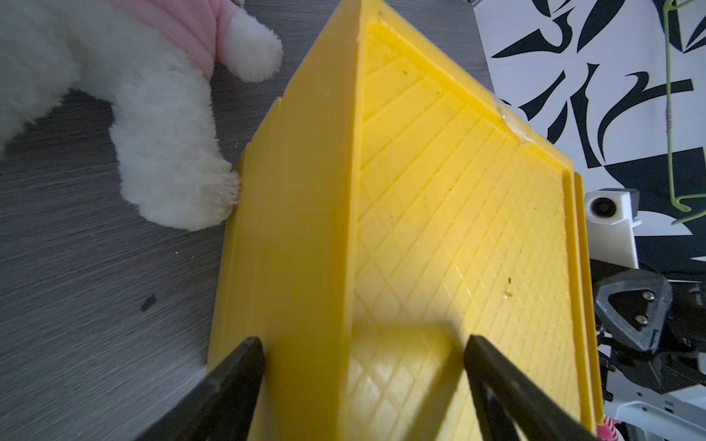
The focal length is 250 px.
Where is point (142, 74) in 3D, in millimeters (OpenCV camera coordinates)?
(-143, -85, 162)

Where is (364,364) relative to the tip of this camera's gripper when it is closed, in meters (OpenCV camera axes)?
(0.001, -0.009, -0.024)

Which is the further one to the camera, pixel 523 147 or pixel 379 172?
pixel 523 147

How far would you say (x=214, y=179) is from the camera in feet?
0.577

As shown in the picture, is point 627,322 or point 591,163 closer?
point 627,322

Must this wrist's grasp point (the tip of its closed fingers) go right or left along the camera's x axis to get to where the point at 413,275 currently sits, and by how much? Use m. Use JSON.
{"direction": "right", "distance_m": 0.019}

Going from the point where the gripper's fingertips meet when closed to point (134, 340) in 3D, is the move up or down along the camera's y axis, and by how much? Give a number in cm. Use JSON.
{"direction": "down", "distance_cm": 4.7}

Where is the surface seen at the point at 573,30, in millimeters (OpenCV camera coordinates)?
(470, -373, 540)

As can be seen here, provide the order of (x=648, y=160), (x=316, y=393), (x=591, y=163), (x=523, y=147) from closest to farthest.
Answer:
(x=316, y=393) → (x=523, y=147) → (x=648, y=160) → (x=591, y=163)

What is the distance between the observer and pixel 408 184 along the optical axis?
0.302 ft

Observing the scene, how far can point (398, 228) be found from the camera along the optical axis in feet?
0.284

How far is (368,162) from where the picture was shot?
83 mm

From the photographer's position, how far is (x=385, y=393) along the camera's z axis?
0.073 meters

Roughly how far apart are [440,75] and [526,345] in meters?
0.129

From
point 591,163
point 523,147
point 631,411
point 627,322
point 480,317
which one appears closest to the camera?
point 480,317

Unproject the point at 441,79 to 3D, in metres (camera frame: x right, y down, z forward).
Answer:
(0.036, -0.055, 0.109)

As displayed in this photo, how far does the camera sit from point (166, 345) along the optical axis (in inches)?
8.26

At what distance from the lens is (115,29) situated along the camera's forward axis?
0.503ft

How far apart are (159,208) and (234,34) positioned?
14.2 centimetres

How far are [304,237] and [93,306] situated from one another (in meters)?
0.215

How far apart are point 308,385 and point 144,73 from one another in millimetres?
205

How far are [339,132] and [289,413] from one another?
85 mm

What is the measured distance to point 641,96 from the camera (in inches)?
19.63

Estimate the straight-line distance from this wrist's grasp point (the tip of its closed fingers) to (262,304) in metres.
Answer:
0.048

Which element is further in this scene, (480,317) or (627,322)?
(627,322)

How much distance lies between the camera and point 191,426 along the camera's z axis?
62 mm

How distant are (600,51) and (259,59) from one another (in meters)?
0.701
